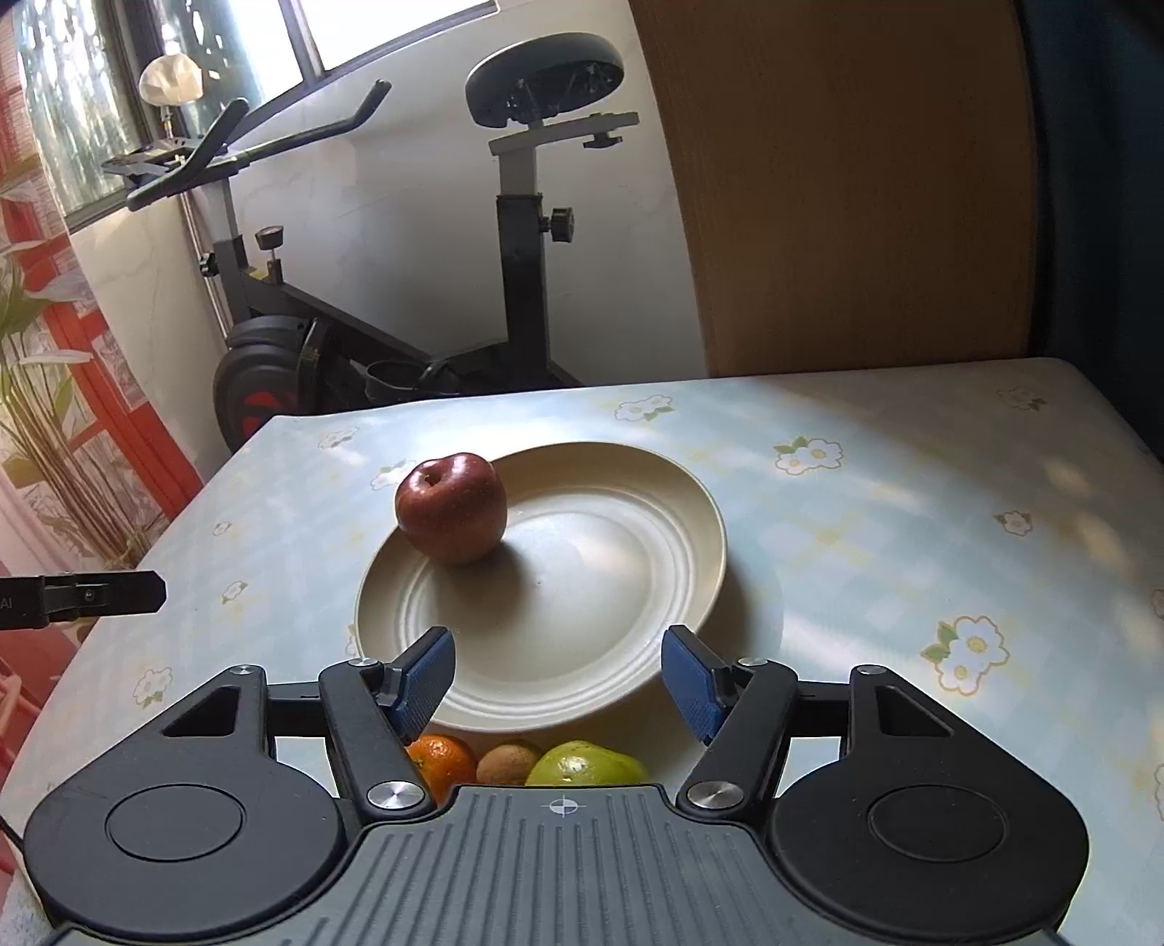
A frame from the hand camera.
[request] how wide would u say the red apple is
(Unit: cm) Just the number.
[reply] 6.1
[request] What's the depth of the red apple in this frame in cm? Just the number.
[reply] 28.5
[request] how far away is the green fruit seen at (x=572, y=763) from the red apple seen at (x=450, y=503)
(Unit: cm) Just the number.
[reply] 15.7
